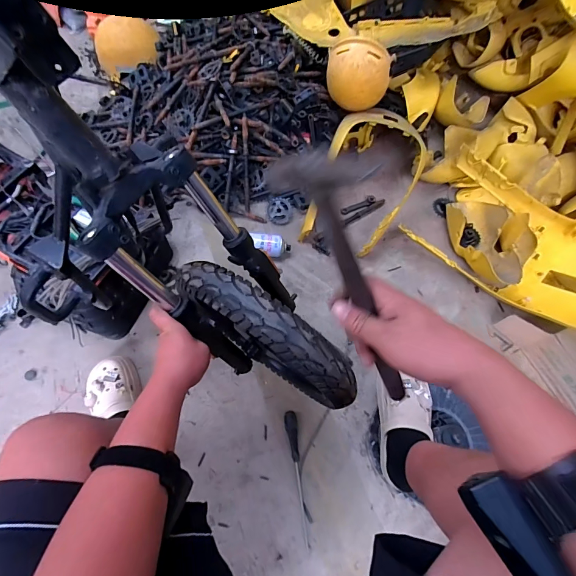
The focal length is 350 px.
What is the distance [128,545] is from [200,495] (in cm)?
59.7

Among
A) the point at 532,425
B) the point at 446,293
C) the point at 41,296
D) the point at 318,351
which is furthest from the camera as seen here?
the point at 446,293

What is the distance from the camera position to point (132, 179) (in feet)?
1.409

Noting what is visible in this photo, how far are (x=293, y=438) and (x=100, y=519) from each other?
633 millimetres

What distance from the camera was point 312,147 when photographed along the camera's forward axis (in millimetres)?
1263

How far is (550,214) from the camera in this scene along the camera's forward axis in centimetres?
109.2

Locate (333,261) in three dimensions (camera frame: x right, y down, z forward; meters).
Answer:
(0.146, -0.084, 1.110)

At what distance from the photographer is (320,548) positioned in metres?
0.800

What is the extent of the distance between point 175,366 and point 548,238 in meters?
1.224

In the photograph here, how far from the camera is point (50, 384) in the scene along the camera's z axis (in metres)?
0.921

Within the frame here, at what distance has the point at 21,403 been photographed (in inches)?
35.61

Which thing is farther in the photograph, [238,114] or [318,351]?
[238,114]

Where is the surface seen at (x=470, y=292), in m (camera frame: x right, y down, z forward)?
(0.585, 0.015, 1.119)

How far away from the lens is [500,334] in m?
1.081

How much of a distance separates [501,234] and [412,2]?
37.68 inches

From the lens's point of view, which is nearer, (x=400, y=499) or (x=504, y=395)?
(x=504, y=395)

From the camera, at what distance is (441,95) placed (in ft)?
4.243

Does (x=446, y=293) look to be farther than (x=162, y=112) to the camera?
No

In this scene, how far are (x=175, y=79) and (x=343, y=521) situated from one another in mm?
1437

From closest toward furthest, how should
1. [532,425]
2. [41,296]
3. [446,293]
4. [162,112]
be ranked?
[532,425] < [41,296] < [446,293] < [162,112]

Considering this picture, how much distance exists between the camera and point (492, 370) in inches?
10.39

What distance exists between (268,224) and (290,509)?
0.807m

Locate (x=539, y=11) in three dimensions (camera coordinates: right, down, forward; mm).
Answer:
(955, -1053, 1328)
